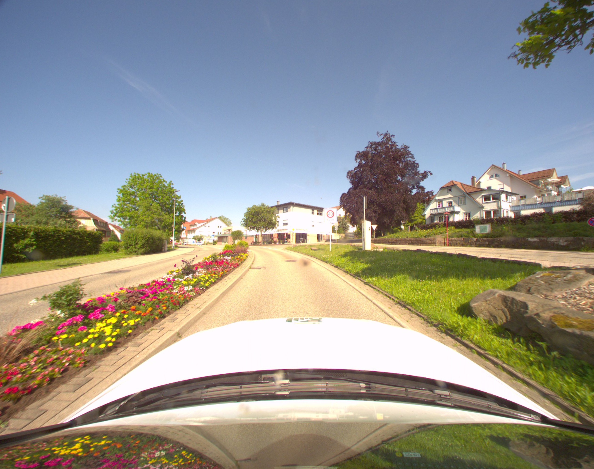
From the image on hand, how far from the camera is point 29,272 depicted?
9.15 metres

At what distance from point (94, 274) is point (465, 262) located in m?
14.1

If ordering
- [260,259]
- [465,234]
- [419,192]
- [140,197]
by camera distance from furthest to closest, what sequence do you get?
[419,192] → [140,197] → [465,234] → [260,259]

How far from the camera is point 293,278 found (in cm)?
792

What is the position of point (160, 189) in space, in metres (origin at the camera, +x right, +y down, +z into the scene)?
(-19.92, -6.12, 31.53)

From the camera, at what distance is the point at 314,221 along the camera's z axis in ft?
174

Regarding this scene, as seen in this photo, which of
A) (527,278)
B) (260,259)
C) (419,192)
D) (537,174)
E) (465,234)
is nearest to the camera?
(527,278)

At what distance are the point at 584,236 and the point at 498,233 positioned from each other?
5.38 meters

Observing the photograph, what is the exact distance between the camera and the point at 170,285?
17.6 feet

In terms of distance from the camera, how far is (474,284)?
4.73 metres

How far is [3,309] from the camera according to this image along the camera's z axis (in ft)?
16.5

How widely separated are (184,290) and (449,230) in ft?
96.7

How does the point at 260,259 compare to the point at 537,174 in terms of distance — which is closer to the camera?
the point at 260,259

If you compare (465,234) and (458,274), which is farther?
(465,234)

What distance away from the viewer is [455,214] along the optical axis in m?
38.4

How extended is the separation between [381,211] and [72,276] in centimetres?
3612

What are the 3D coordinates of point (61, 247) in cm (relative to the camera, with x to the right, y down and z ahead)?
(-1690, 102, 1566)

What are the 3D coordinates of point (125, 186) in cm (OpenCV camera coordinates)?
(-2417, -636, 3058)

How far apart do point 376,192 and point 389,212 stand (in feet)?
13.7

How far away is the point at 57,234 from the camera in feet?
50.4

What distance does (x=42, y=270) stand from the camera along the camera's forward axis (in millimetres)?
9786

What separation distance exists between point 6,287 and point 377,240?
105ft
